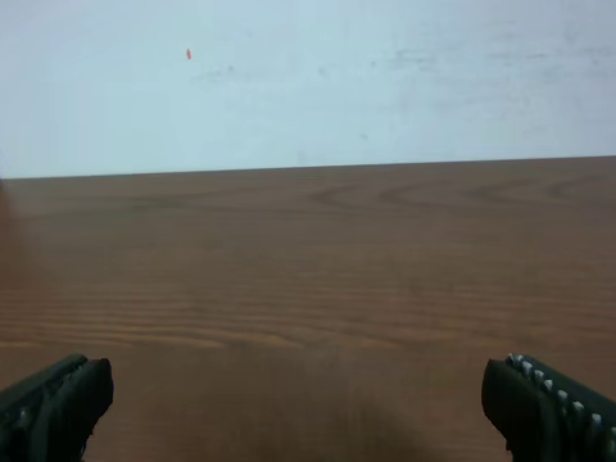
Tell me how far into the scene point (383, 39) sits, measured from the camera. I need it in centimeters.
53.1
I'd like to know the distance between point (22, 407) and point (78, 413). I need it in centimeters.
1.9
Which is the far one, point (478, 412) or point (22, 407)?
point (478, 412)
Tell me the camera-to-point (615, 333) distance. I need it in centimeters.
31.9
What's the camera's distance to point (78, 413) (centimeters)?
8.7
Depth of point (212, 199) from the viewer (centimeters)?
54.9
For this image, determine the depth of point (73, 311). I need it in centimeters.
37.4
